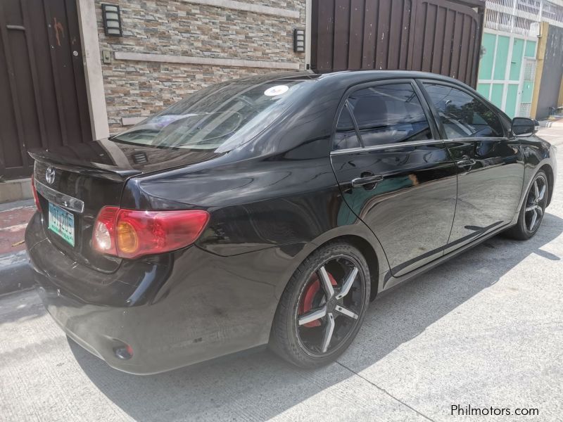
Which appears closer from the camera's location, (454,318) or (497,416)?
(497,416)

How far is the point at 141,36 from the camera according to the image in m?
6.38

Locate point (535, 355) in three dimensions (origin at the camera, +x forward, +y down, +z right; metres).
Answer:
(2.57, 0.85, 1.49)

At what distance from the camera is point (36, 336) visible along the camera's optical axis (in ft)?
9.35

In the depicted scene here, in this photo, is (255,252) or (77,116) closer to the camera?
(255,252)

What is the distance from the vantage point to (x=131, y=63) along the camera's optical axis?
634 cm

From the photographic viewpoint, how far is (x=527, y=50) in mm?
16609

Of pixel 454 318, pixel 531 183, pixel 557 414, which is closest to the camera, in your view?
pixel 557 414

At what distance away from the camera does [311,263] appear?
224 centimetres

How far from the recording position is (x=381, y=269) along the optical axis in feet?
8.84

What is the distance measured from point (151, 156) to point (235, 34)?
19.5 ft

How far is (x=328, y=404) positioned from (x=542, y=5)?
63.7 ft

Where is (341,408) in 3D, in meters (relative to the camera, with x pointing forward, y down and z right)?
(2.17, 0.97, 0.30)

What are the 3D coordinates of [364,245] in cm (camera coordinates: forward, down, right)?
(258, 20, 49)

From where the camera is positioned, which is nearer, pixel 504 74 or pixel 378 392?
pixel 378 392

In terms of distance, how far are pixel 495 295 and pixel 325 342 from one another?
1.63 metres

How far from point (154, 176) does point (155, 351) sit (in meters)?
0.73

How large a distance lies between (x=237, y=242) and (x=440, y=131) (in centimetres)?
193

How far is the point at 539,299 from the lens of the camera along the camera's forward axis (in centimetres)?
326

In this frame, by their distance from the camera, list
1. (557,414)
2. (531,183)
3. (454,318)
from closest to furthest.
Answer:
1. (557,414)
2. (454,318)
3. (531,183)

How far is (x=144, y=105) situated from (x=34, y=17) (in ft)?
5.68

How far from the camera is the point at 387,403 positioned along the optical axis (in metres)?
2.20

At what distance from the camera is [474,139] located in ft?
11.3
